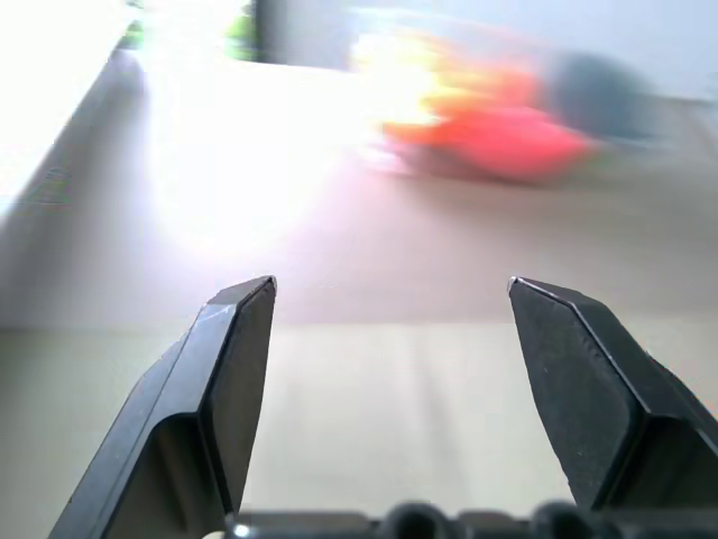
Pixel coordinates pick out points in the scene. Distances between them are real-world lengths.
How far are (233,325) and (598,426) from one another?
5.9 centimetres

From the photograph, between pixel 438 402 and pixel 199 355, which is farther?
pixel 438 402

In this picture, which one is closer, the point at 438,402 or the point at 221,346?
the point at 221,346

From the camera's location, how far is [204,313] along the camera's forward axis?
0.07 meters

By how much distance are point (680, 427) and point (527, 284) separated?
41 mm

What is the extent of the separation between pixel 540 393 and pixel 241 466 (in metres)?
0.06

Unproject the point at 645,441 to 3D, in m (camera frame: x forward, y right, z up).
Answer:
(0.059, 0.039, -0.023)

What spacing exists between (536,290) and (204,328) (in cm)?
6.4

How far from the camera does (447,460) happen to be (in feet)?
0.59

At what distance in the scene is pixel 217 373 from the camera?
64 millimetres

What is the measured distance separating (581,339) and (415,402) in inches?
5.39

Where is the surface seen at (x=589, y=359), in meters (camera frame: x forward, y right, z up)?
(0.070, 0.037, -0.014)

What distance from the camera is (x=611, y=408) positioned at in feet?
0.21

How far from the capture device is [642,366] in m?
0.07

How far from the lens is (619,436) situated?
0.06 metres

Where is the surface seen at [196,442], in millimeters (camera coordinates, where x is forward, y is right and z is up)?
(60, -22, -23)

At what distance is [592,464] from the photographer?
0.217 feet

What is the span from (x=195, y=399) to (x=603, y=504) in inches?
2.39

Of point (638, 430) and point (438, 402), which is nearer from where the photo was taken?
point (638, 430)

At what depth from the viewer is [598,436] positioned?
65 millimetres

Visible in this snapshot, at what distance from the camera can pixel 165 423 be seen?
0.06 meters
